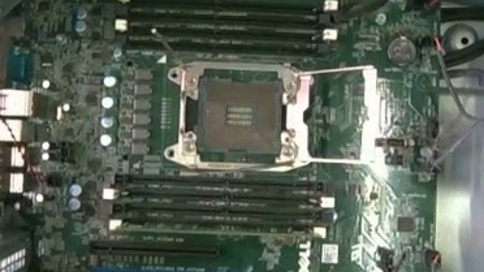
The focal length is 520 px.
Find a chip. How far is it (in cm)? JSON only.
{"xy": [240, 112], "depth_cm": 36.5}
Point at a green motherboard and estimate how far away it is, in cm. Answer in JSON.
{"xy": [185, 169], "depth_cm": 36.4}
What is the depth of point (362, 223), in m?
0.366
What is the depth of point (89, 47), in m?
0.366
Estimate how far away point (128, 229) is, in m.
0.361
